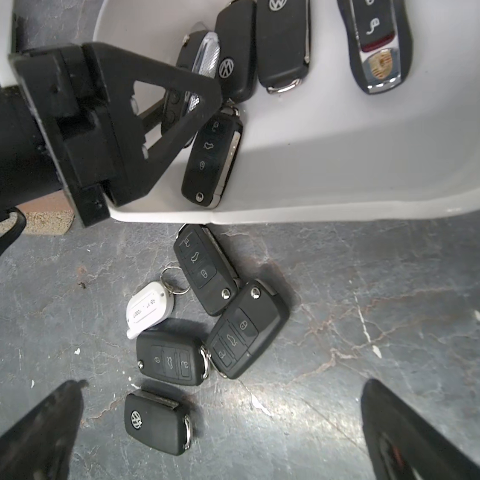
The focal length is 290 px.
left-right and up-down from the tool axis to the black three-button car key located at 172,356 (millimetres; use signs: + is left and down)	(39, 92)
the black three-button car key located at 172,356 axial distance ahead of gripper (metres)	0.088
